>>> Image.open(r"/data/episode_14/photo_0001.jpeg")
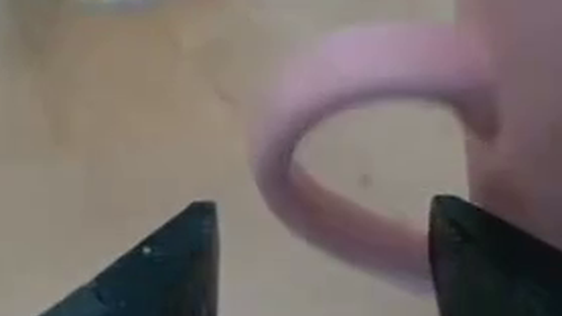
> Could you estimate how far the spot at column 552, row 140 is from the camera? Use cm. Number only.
8.4
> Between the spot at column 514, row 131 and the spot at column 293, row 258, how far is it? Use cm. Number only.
8.2
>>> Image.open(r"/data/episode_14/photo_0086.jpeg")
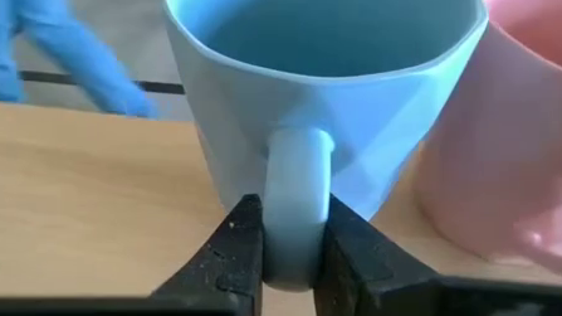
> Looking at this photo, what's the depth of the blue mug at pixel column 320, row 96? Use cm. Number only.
9.6
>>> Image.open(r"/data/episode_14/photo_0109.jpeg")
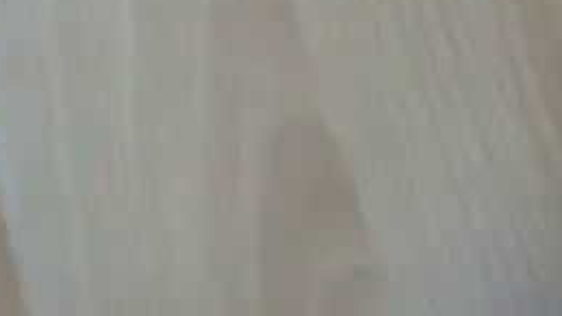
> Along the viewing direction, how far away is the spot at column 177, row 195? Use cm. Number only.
17.4
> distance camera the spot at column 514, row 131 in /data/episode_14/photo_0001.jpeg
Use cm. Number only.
9.0
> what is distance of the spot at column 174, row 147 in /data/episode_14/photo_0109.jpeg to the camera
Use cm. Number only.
17.8
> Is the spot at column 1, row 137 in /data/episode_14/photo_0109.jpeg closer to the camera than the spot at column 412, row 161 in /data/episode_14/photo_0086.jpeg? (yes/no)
yes
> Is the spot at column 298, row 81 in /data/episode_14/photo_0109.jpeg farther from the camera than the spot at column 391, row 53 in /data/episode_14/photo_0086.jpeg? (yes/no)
yes
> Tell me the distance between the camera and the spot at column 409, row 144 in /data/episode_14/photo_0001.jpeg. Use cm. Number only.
18.5
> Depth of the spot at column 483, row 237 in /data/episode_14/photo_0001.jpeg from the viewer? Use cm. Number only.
9.1
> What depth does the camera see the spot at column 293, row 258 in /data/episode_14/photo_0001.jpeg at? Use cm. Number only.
16.2
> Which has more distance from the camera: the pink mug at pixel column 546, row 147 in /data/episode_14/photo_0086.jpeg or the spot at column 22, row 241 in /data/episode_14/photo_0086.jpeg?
spot at column 22, row 241 in /data/episode_14/photo_0086.jpeg
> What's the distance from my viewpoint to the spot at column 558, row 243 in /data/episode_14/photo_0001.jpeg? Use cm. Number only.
8.9
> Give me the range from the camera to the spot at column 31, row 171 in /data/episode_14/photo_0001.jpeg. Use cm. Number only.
19.4
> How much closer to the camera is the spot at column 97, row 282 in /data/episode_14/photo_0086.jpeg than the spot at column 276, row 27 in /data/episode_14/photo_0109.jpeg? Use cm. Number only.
3.1
